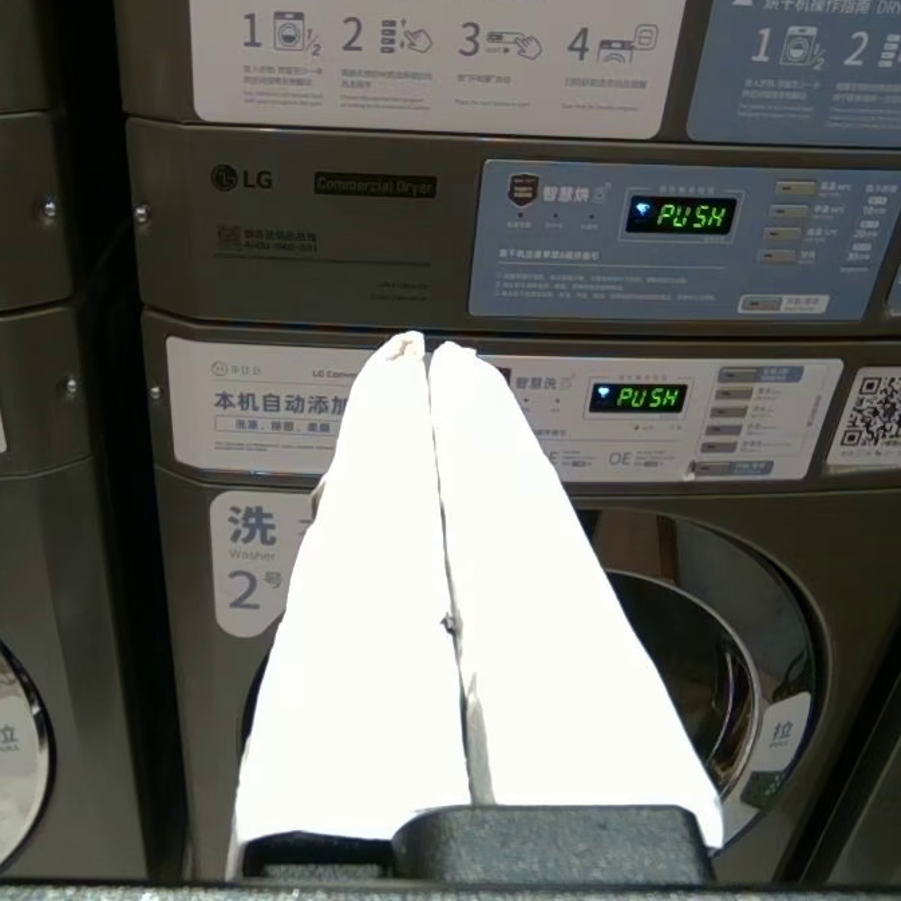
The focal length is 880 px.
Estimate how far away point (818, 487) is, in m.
0.688
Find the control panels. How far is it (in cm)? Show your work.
Position in the image: (686, 240)
Edge pixels: (475, 238), (889, 248)
Size in the image = √((889 - 475)² + (248 - 238)²) = 414 px
Actual size ≈ 28.1 cm
Distance = focal length × actual size / size in the image = 880 × 28.1 / 414 = 59.7 cm
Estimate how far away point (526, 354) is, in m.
0.611
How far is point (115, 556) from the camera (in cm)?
75.8
